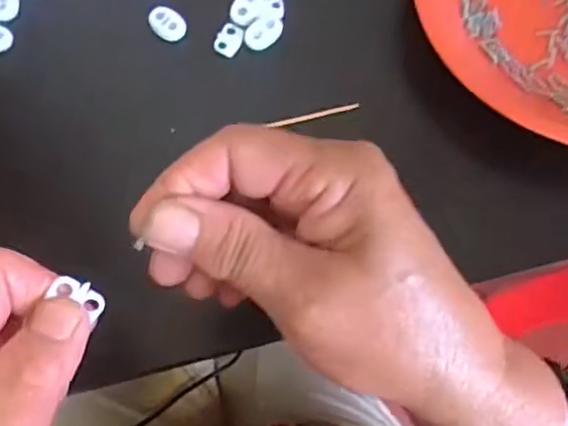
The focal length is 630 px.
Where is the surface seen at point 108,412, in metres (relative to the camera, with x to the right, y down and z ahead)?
(-0.124, 0.141, 0.436)

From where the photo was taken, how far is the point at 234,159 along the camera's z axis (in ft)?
0.647

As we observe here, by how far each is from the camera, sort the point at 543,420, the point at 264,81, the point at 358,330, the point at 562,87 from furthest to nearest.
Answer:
1. the point at 264,81
2. the point at 562,87
3. the point at 543,420
4. the point at 358,330

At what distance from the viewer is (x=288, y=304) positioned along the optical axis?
7.45 inches

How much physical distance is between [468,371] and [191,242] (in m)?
0.096

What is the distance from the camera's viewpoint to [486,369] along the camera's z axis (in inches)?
7.96

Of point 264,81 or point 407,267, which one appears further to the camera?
point 264,81

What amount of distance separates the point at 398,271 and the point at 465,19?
0.675 ft

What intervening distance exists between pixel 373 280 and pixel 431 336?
0.027 m

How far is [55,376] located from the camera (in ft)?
0.607

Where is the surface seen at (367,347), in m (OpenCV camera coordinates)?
(0.025, 0.041, 0.190)

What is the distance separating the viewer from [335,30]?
38.1cm

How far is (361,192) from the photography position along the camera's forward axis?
19.1 centimetres

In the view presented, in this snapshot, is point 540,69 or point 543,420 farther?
point 540,69

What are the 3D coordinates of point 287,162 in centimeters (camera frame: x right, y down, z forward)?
(0.1, -1.5, 19.4)

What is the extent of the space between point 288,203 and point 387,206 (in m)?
0.031

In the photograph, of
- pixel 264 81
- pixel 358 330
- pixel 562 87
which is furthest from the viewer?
pixel 264 81

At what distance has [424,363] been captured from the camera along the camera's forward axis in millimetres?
193

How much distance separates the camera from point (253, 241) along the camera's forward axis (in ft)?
0.634

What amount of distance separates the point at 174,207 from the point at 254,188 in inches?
1.02

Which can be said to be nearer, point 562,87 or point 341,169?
point 341,169

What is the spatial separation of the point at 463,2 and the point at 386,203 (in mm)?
202

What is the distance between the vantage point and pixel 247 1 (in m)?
0.349
